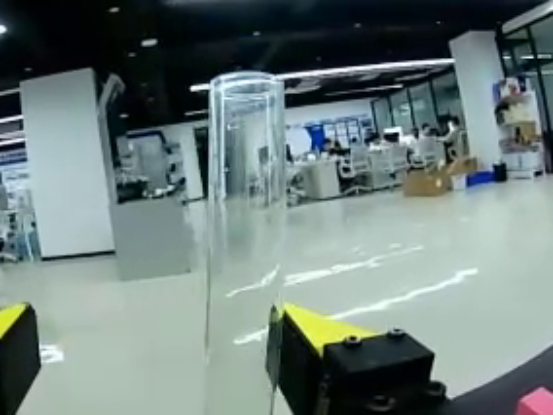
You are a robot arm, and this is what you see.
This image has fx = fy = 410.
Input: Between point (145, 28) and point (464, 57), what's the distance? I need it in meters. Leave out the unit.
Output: 4.90
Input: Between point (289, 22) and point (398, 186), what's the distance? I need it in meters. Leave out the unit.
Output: 3.15
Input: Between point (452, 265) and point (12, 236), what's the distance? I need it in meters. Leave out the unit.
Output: 4.82
